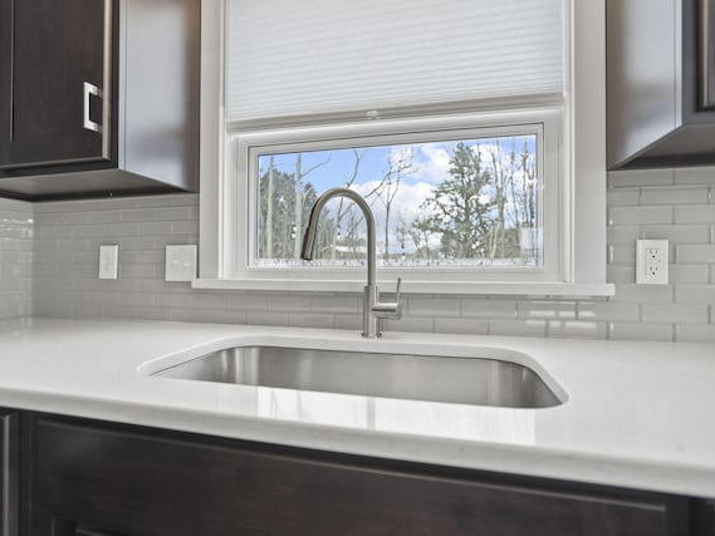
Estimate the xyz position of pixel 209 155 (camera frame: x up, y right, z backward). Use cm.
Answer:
(39, -51, -146)

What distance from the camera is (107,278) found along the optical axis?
157 centimetres

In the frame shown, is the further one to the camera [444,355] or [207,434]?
[444,355]

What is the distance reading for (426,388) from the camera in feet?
3.55

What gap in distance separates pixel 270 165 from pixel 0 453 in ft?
3.62

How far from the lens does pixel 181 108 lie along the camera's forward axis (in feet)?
4.52

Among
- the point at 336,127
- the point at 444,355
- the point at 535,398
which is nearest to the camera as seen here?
the point at 535,398

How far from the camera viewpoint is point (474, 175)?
1328 mm

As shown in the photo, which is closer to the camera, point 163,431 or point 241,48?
point 163,431

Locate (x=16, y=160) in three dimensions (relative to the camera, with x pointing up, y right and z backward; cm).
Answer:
(30, -94, -119)

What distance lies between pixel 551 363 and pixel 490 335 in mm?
342

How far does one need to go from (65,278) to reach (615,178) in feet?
6.28

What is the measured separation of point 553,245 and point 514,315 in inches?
9.5

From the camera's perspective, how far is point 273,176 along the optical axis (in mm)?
1535

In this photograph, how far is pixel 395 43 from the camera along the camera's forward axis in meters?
1.32

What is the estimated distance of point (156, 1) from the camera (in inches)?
49.4

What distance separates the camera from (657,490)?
45 centimetres

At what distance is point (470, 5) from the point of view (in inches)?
49.4

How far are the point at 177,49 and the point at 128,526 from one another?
4.30 ft

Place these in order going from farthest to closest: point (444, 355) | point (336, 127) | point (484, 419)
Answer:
point (336, 127), point (444, 355), point (484, 419)

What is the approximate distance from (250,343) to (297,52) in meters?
0.96

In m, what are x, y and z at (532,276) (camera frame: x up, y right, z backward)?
(-0.03, 0.52, -1.24)
